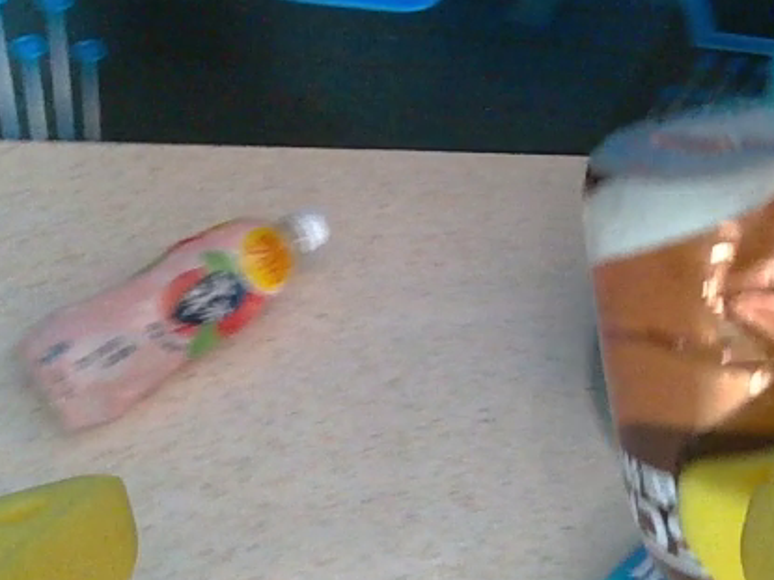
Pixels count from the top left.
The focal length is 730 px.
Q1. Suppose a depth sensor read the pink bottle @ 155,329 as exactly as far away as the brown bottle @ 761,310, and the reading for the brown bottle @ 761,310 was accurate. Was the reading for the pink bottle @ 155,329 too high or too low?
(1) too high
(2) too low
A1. 2

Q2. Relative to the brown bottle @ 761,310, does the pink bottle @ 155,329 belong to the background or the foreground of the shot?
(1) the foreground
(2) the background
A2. 2

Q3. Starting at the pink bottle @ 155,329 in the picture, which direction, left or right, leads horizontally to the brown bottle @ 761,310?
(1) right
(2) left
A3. 1

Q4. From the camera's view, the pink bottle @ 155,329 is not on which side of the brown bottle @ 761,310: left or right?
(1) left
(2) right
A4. 2

